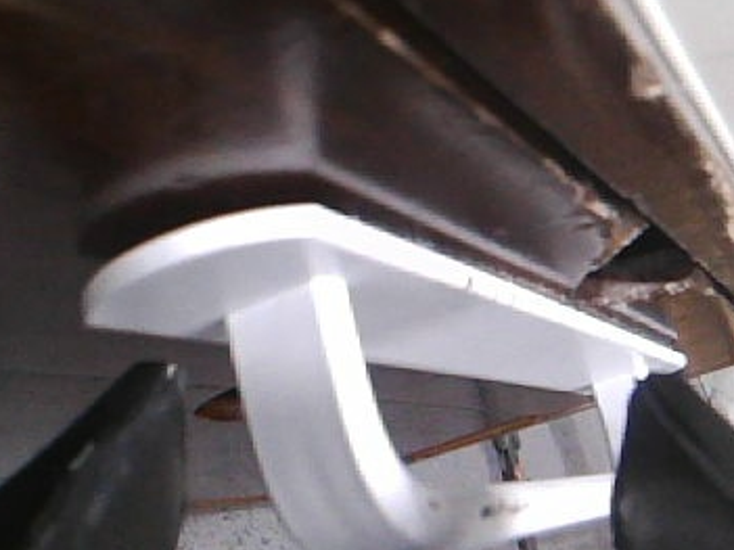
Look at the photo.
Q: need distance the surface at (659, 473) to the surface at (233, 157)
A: 5.2 cm
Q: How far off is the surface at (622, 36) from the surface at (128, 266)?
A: 5.4 cm
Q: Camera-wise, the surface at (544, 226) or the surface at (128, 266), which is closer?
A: The surface at (128, 266)
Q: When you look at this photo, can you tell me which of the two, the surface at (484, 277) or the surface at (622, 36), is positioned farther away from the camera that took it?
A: The surface at (484, 277)
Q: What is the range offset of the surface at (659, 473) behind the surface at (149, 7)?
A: 3.3 cm
